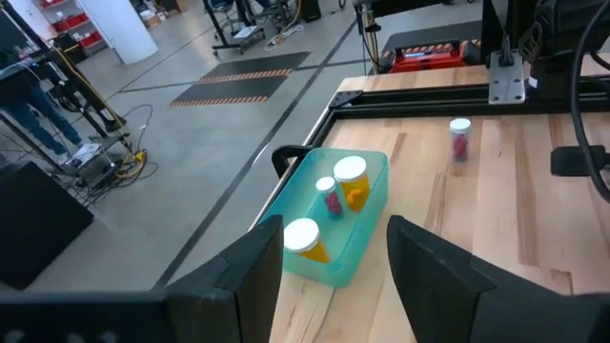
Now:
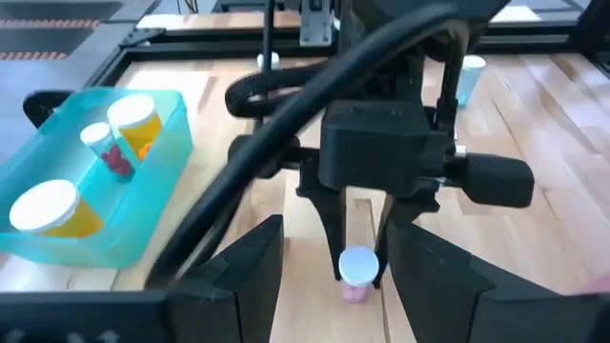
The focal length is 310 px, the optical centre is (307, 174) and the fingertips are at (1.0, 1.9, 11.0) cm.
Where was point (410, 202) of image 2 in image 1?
out of view
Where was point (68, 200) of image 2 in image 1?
[313, 234]
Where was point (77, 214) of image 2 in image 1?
[317, 244]
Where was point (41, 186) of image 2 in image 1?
[296, 221]
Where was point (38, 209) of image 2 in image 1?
[295, 237]
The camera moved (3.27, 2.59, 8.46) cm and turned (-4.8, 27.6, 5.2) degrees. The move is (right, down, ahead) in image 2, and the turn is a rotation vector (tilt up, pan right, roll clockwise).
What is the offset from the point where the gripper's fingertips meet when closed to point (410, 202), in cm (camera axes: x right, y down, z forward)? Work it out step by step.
Same point in image 1: out of view, so can't triangulate
Depth by eye ≈ 18.9 cm
Right of the camera = (x - centre x) * depth / focal length = (410 - 307) * 18.9 / 310 = 6.3 cm
Down from the camera = (y - centre y) * depth / focal length = (202 - 174) * 18.9 / 310 = 1.7 cm
From the fingertips = (right, down, depth) - fingertips = (6.3, 1.7, 18.9) - (1.0, 1.9, 11.0) = (5.3, -0.2, 7.9) cm
Between the fingers? no
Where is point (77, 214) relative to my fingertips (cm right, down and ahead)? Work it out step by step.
Same point in image 1: (317, 244)
Lens distortion: small
Corrected for the turn = (317, 244) rotated by (4.8, -27.6, -5.2) degrees = (165, 228)
Disparity in x = 165 - 77 = 88 px
Pixels from centre = 165 - 307 = -142 px
Depth = (focal length * move right - pixels from centre * move ahead) / disparity = (310 * 3.27 - (-142) * 8.46) / 88 = (1013.7 - (-1201.32)) / 88 = 2215.02 / 88 = 25.2 cm
Right of the camera ≈ -19.0 cm
Down from the camera ≈ 3.3 cm
From the fingertips = (right, down, depth) - fingertips = (-19.0, 3.3, 25.2) - (1.0, 1.9, 11.0) = (-20.0, 1.4, 14.2) cm
Between the fingers? no
